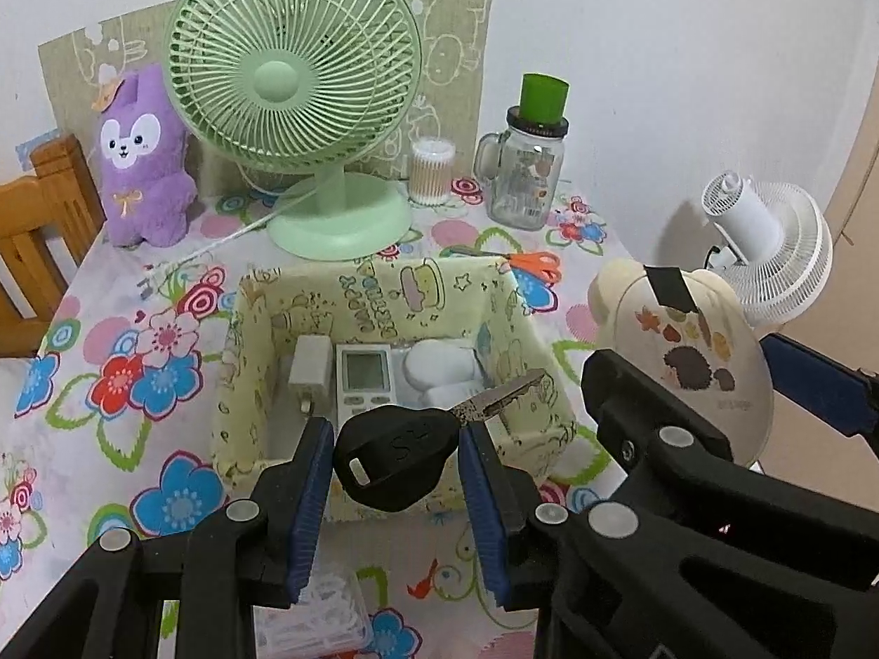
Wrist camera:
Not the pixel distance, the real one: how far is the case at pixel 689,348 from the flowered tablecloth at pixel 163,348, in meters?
0.405 m.
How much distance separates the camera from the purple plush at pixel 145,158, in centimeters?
41.2 cm.
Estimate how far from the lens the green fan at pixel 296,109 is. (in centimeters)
29.9 cm.
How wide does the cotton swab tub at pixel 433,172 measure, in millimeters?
55 mm.
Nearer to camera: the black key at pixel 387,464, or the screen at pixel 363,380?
The black key.
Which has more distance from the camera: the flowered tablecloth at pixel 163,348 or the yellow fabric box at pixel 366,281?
The flowered tablecloth.
